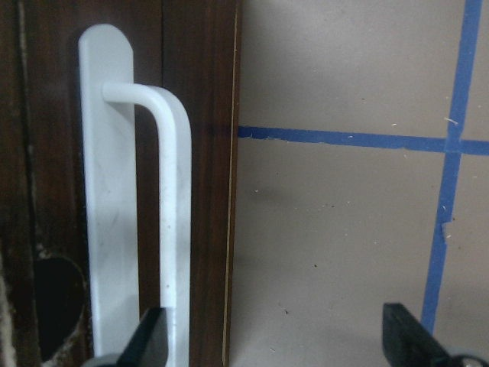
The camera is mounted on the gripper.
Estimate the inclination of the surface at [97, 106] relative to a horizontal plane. 83°.
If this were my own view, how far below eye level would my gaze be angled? 68°.
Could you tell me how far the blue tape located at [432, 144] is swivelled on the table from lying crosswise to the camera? 3°.
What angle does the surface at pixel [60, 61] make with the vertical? 0°.
